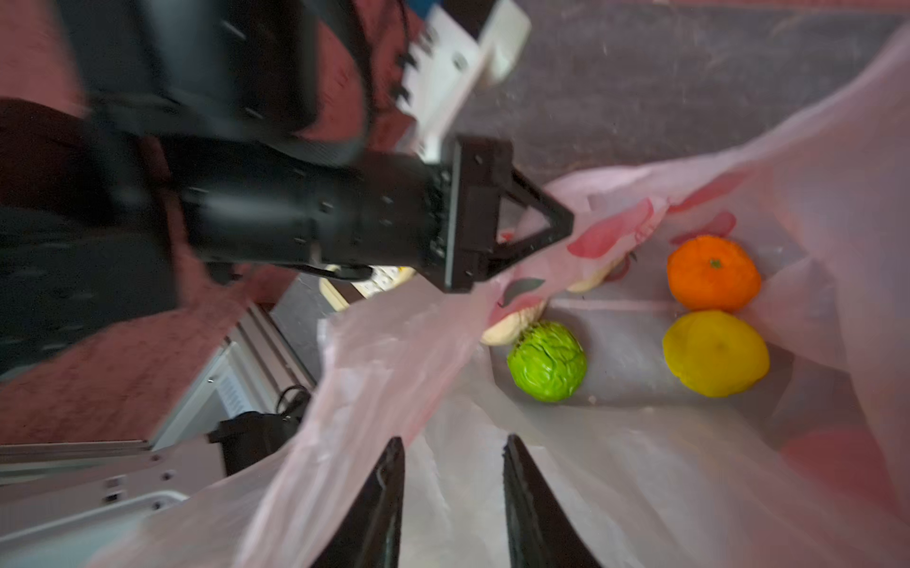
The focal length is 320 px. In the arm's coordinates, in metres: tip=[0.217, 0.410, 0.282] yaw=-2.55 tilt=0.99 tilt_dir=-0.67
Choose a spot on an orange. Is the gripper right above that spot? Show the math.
Orange: at (712, 273)
Spot straight below the gripper: (561, 445)
Gap right in the picture: about 0.152 m
Gap up in the picture: about 0.126 m
Picture right, in the arm's axes = (cos(yaw), sin(yaw)) = (cos(-2.55), sin(-2.55)) = (-0.830, -0.558)
Picture up, in the arm's axes = (-sin(yaw), cos(yaw)) = (0.558, -0.830)
Move = gap right * picture right + gap up * picture up = 0.152 * (-0.830, -0.558) + 0.126 * (0.558, -0.830) = (-0.056, -0.189) m
Target = tip + move = (0.217, 0.410) + (-0.056, -0.189) = (0.161, 0.221) m
Distance to move = sqrt((-0.056)^2 + (-0.189)^2) = 0.197 m
Lined up (within 0.02 m)? 0.197 >= 0.02, so no
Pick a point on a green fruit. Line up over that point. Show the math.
Green fruit: at (548, 361)
Spot straight below the gripper: (561, 445)
Gap right in the picture: about 0.004 m
Gap up in the picture: about 0.066 m
Picture right, in the arm's axes = (cos(yaw), sin(yaw)) = (cos(-2.55), sin(-2.55)) = (-0.830, -0.558)
Picture up, in the arm's axes = (-sin(yaw), cos(yaw)) = (0.558, -0.830)
Move = gap right * picture right + gap up * picture up = 0.004 * (-0.830, -0.558) + 0.066 * (0.558, -0.830) = (0.034, -0.057) m
Target = tip + move = (0.217, 0.410) + (0.034, -0.057) = (0.251, 0.353) m
Distance to move = sqrt(0.034^2 + (-0.057)^2) = 0.066 m
Lined up before moving (within 0.02 m)? 0.066 >= 0.02, so no
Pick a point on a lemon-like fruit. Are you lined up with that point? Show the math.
Lemon-like fruit: at (715, 351)
Spot straight below the gripper: (561, 445)
Gap right in the picture: about 0.133 m
Gap up in the picture: about 0.061 m
Picture right, in the arm's axes = (cos(yaw), sin(yaw)) = (cos(-2.55), sin(-2.55)) = (-0.830, -0.558)
Picture up, in the arm's axes = (-sin(yaw), cos(yaw)) = (0.558, -0.830)
Move = gap right * picture right + gap up * picture up = 0.133 * (-0.830, -0.558) + 0.061 * (0.558, -0.830) = (-0.076, -0.125) m
Target = tip + move = (0.217, 0.410) + (-0.076, -0.125) = (0.141, 0.285) m
Distance to move = sqrt((-0.076)^2 + (-0.125)^2) = 0.146 m
Lined up (within 0.02 m)? 0.146 >= 0.02, so no
